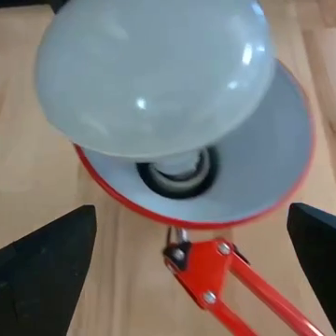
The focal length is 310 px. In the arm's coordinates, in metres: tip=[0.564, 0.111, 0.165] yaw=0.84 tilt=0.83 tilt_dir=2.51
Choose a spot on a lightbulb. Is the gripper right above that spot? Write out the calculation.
Lightbulb: pixel (153, 77)
Going straight down, the gripper lands at: (205, 260)
Error right in the picture: about -0.015 m
Error up in the picture: about 0.044 m
Picture right, in the arm's axes = (cos(yaw), sin(yaw)) = (cos(0.84), sin(0.84)) = (0.667, 0.745)
Picture up, in the arm's axes = (-sin(yaw), cos(yaw)) = (-0.745, 0.667)
Move = error right * picture right + error up * picture up = -0.015 * (0.667, 0.745) + 0.044 * (-0.745, 0.667) = (-0.043, 0.018) m
Goal = tip + move = (0.564, 0.111) + (-0.043, 0.018) = (0.521, 0.129) m
Distance to move = sqrt((-0.043)^2 + 0.018^2) = 0.047 m
Lined up (within 0.02 m)? 0.047 >= 0.02, so no
